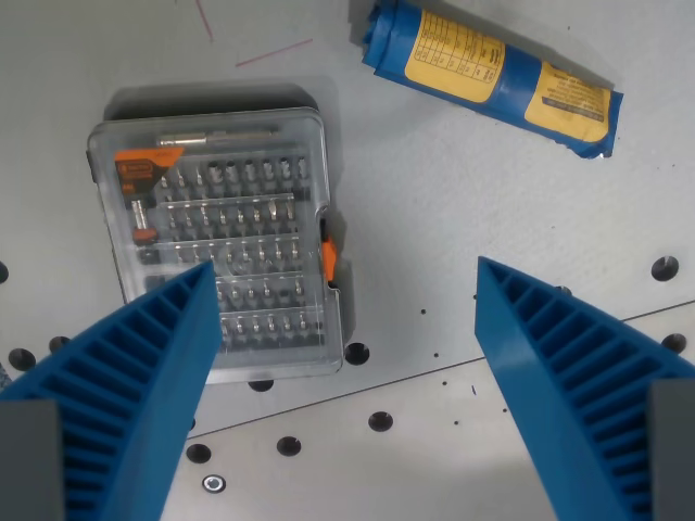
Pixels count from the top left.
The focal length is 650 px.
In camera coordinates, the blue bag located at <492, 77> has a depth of 350 millimetres.
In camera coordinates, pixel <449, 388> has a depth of 465 millimetres.
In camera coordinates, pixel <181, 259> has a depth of 400 millimetres.
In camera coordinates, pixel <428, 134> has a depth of 391 millimetres.
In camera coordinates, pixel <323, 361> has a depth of 433 millimetres.
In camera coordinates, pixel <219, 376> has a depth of 434 millimetres.
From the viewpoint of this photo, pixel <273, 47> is 369 millimetres away.
